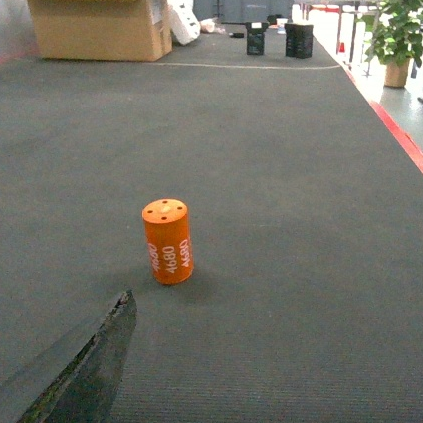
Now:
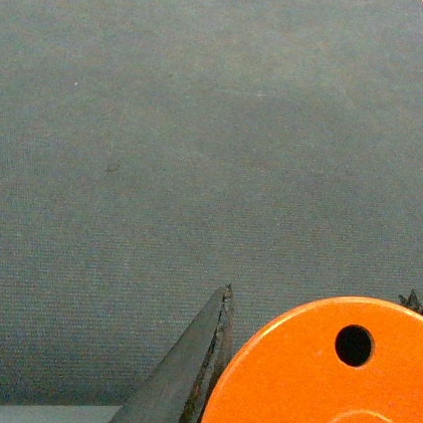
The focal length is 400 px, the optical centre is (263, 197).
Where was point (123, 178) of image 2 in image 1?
[155, 288]
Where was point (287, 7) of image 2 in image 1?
[289, 162]
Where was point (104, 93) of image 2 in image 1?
hidden
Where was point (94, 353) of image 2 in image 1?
[123, 413]
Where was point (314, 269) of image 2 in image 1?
[296, 346]
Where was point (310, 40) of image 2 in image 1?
[306, 184]
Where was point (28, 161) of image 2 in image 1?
[90, 280]
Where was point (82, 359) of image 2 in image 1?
[113, 418]
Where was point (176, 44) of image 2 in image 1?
[202, 195]
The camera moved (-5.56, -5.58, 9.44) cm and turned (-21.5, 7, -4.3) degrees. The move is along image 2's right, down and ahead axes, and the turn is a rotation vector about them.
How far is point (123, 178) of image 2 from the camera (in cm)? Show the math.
Same point in image 1: (155, 288)
Lens distortion: small
Without the rotation = (155, 288) rotated by (21.5, -7, 4.3) degrees = (100, 126)
Disparity in y = 126 - 178 = -52 px
Pixels from centre = 126 - 197 = -71 px
Depth = (focal length × move down - pixels from centre × move ahead) / disparity = (400 × (-5.58) - (-71) × 9.44) / (-52) = (-2232 - (-670.24)) / (-52) = -1561.76 / (-52) = 30.0 cm
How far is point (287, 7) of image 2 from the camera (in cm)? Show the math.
Same point in image 1: (289, 162)
Lens distortion: small
Without the rotation = (289, 162) rotated by (21.5, -7, 4.3) degrees = (249, -2)
Disparity in x = 249 - 287 = -38 px
Pixels from centre = 249 - 263 = -14 px
Depth = (focal length × move right - pixels from centre × move ahead) / disparity = (400 × (-5.56) - (-14) × 9.44) / (-38) = (-2224 - (-132.16)) / (-38) = -2091.84 / (-38) = 55.0 cm
